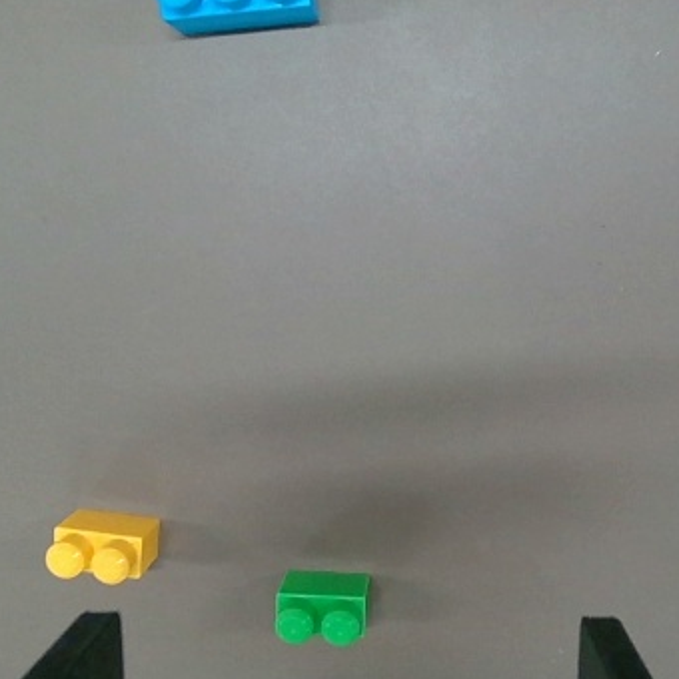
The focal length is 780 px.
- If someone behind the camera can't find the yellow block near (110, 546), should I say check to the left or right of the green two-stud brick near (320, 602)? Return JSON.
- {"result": "left"}
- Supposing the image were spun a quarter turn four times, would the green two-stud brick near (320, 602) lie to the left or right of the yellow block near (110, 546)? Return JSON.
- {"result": "right"}
